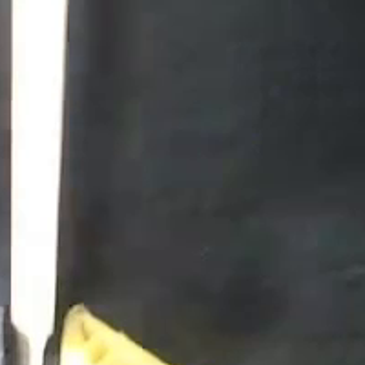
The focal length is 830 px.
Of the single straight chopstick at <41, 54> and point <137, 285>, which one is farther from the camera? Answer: point <137, 285>
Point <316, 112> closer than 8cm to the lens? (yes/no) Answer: no
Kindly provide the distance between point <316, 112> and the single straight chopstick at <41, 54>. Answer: 4cm
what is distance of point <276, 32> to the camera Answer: 10cm
